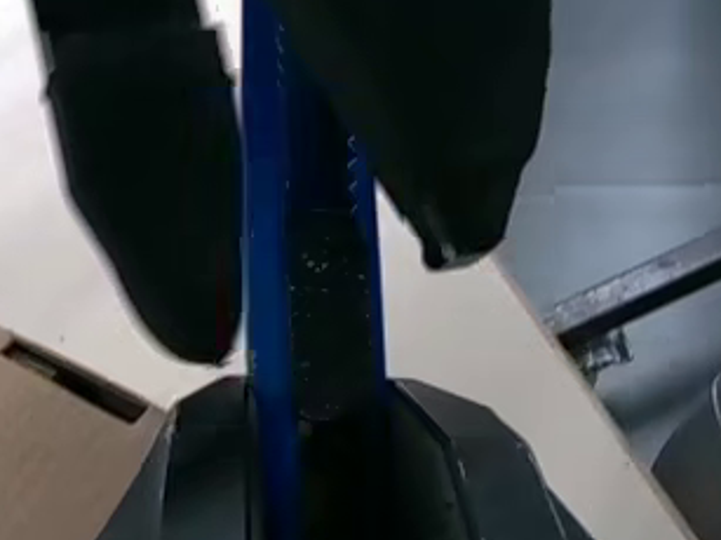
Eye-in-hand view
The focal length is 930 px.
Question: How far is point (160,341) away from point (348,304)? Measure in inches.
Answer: 2in.

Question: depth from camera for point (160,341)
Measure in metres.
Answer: 0.14m.

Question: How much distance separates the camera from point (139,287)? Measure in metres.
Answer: 0.14m.

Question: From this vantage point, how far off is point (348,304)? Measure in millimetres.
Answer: 98mm.

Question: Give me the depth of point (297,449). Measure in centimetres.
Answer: 9cm.

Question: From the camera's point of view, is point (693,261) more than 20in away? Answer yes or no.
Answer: Yes.

